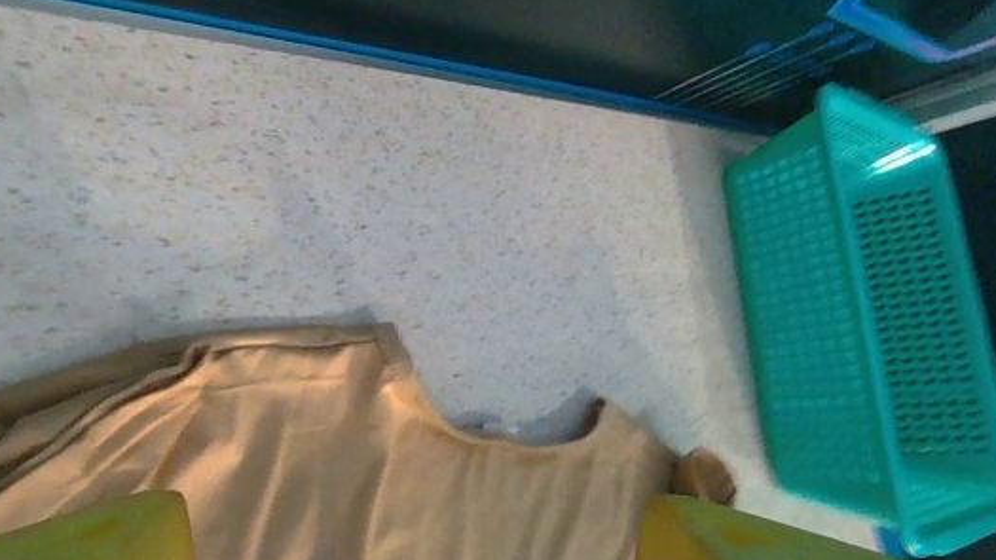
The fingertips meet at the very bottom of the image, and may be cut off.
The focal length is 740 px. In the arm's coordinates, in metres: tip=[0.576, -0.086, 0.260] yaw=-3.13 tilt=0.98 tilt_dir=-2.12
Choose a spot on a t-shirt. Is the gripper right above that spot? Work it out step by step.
T-shirt: at (403, 530)
Where the gripper would land: (22, 506)
Error right in the picture ~ 0.183 m
Error up in the picture ~ -0.010 m
Picture right, in the arm's axes = (cos(yaw), sin(yaw)) = (cos(-3.13), sin(-3.13)) = (-1.000, -0.012)
Picture up, in the arm's axes = (-sin(yaw), cos(yaw)) = (0.012, -1.000)
Move = error right * picture right + error up * picture up = 0.183 * (-1.000, -0.012) + (-0.010) * (0.012, -1.000) = (-0.183, 0.008) m
New position = tip + move = (0.576, -0.086) + (-0.183, 0.008) = (0.393, -0.078) m
Length of the move = sqrt((-0.183)**2 + 0.008**2) = 0.183 m
Lined up (within 0.02 m)? 0.183 >= 0.02, so no
